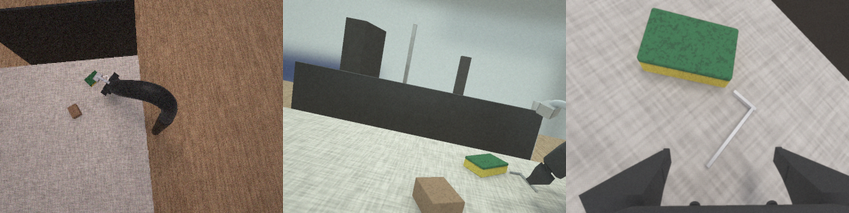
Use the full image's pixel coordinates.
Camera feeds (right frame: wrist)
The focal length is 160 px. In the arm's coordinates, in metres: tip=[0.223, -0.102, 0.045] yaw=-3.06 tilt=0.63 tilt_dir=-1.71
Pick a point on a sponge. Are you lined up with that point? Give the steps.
Sponge: at (688, 48)
Where the gripper would land if it went straight down: (714, 152)
Offset right in the image ≈ -0.028 m
Offset up in the image ≈ 0.100 m
Image right, in the arm's axes = (cos(yaw), sin(yaw)) = (cos(-3.06), sin(-3.06)) = (-0.997, -0.082)
Image up, in the arm's axes = (-sin(yaw), cos(yaw)) = (0.082, -0.997)
Move = offset right · image right + offset up · image up = -0.028 · (-0.997, -0.082) + 0.100 · (0.082, -0.997) = (0.036, -0.097) m
Target = tip + move = (0.223, -0.102) + (0.036, -0.097) = (0.259, -0.199) m
Length of the move = √(0.036² + (-0.097)²) = 0.103 m
Lined up (within 0.02 m)? 0.103 ≥ 0.02, so no
